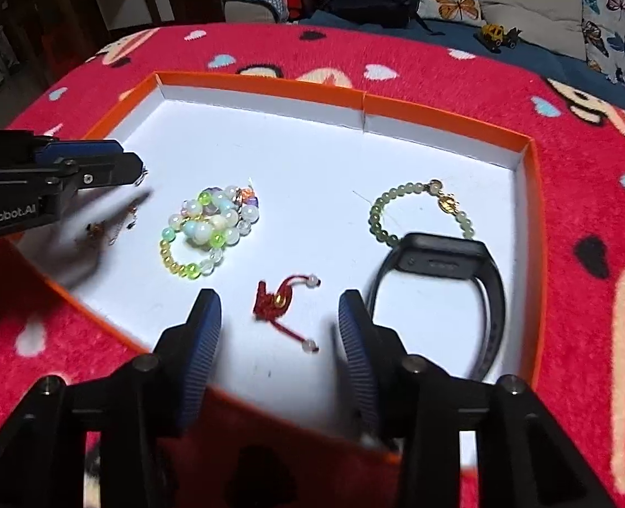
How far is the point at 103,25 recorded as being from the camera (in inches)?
79.22

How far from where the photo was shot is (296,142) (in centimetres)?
22.0

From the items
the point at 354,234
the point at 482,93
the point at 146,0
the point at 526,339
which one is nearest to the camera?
the point at 526,339

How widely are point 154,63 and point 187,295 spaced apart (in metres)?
0.317

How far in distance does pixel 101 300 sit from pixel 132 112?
0.162m

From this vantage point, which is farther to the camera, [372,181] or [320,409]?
[372,181]

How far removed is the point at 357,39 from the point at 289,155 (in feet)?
0.672

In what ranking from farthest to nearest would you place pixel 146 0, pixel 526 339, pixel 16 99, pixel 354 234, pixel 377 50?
pixel 16 99
pixel 146 0
pixel 377 50
pixel 354 234
pixel 526 339

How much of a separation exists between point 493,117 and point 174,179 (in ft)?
0.812

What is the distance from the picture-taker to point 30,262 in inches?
6.81

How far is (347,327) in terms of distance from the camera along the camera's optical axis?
0.115m

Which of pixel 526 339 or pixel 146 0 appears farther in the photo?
pixel 146 0

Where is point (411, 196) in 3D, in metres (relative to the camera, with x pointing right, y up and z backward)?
(0.059, 0.032, -0.191)

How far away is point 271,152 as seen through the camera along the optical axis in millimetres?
216

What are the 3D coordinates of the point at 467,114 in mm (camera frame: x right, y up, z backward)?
(125, 105, -232)

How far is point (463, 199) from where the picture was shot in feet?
0.616

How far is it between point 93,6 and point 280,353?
320.1 cm

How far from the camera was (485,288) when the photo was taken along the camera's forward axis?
0.523ft

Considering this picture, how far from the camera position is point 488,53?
93.2 centimetres

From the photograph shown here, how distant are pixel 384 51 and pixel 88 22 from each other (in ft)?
9.825

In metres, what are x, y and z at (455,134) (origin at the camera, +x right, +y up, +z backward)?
(0.095, 0.074, -0.197)

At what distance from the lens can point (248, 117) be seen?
0.239 meters

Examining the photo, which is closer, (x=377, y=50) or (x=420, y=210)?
(x=420, y=210)
